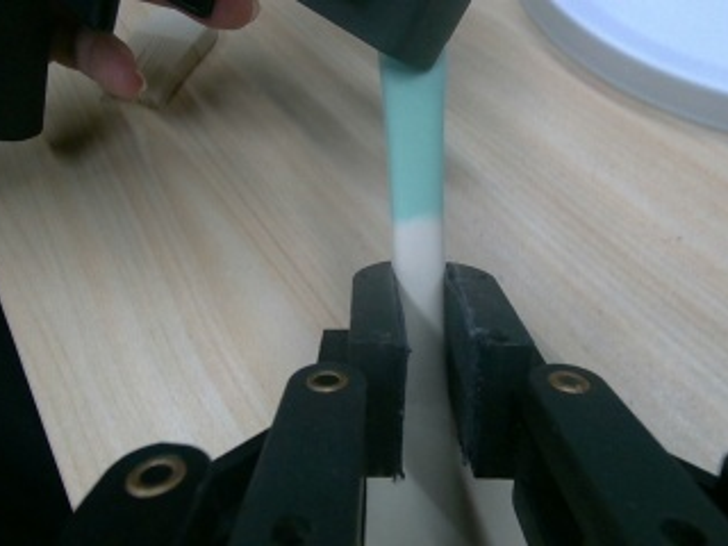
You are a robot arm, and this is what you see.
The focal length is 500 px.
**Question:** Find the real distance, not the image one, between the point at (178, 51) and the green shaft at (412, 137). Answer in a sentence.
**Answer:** The 3D distance between the point at (178, 51) and the green shaft at (412, 137) comes to 14.2 centimeters.

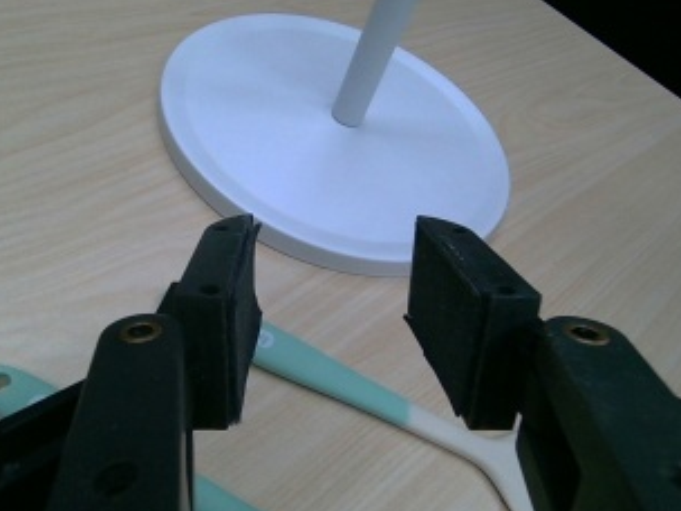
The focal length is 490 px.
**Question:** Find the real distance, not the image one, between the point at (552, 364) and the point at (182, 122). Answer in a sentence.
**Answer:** The 3D distance between the point at (552, 364) and the point at (182, 122) comes to 21.4 centimeters.

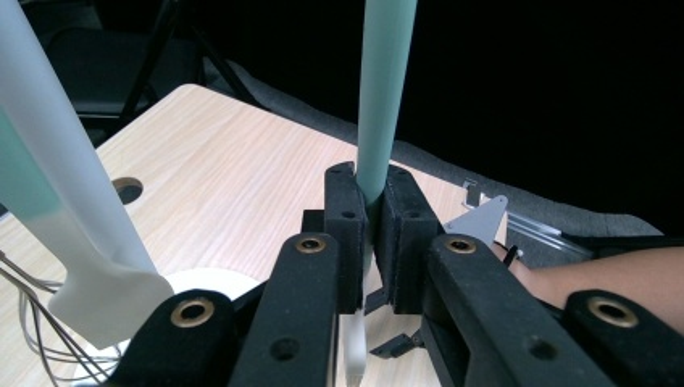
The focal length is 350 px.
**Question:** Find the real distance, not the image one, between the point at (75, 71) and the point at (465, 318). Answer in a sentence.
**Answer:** The 3D distance between the point at (75, 71) and the point at (465, 318) comes to 114.3 centimeters.

